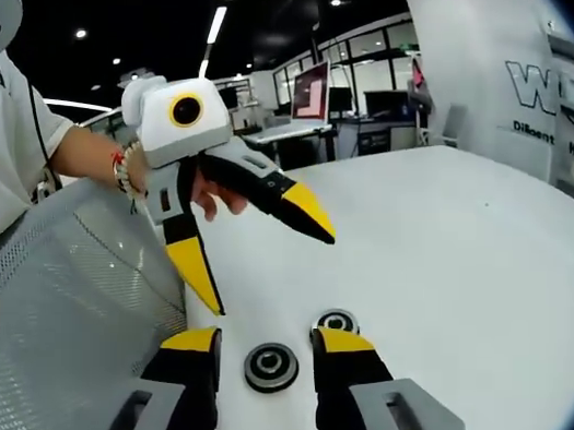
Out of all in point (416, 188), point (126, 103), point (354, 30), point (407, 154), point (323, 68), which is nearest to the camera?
point (126, 103)

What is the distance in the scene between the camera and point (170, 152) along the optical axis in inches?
6.25

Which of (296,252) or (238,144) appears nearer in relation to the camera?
(238,144)

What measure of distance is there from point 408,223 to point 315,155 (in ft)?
6.653

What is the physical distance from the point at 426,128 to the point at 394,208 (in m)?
2.323

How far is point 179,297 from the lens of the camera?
26.7cm

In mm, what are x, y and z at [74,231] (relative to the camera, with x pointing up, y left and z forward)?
(-19, 237, 178)

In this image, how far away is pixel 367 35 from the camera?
2.828 metres

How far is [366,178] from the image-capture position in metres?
0.567

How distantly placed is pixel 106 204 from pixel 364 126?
2.170m

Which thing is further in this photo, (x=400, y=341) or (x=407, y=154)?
(x=407, y=154)

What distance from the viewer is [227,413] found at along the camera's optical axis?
0.125m

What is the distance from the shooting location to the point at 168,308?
23.6 centimetres

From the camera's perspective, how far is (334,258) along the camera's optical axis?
0.296m

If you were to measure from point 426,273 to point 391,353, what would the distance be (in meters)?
0.123

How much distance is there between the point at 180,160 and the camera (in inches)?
6.76

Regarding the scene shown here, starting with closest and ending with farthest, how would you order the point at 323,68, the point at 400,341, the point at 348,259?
the point at 400,341 → the point at 348,259 → the point at 323,68

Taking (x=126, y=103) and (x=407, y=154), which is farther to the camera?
(x=407, y=154)

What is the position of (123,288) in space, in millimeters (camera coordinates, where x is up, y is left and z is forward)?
(-82, 178, 197)

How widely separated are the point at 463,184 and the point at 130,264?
712 millimetres

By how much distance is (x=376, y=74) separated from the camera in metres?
3.121

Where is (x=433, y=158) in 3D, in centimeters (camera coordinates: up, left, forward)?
(20.6, -54.5, 71.3)

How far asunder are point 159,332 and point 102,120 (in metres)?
5.898
